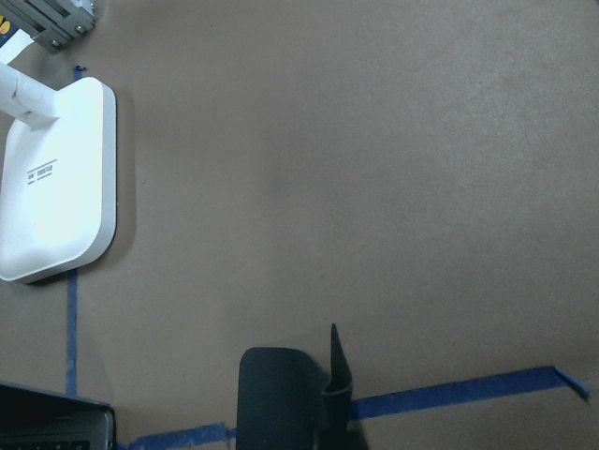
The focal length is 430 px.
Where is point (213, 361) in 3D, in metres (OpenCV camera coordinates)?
(-0.054, 0.086, 0.272)

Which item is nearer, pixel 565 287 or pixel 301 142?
pixel 565 287

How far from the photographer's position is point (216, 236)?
297 millimetres

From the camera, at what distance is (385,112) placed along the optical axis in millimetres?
273

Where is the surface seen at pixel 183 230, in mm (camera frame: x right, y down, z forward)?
(-84, 5, 310)

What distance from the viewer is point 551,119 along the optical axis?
0.232 metres

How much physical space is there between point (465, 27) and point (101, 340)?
0.323 metres

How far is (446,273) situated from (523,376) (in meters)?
0.060

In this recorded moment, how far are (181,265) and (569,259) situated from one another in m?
0.234

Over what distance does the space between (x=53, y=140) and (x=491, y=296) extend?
35.5cm

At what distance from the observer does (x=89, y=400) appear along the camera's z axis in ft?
0.885

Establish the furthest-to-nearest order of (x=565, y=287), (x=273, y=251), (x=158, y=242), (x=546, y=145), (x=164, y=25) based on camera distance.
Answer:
1. (x=164, y=25)
2. (x=158, y=242)
3. (x=273, y=251)
4. (x=546, y=145)
5. (x=565, y=287)

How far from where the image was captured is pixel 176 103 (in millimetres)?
349

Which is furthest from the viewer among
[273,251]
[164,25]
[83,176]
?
[164,25]

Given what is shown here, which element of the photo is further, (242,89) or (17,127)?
(17,127)

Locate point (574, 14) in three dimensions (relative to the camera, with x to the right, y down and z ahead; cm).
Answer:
(15.4, -11.8, 24.2)

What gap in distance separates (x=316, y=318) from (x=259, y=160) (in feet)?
0.381

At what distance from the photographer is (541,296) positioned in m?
0.211

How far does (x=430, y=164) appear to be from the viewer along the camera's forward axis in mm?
251

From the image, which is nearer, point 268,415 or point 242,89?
point 268,415

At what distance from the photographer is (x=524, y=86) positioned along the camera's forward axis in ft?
0.795

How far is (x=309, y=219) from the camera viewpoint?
272 millimetres
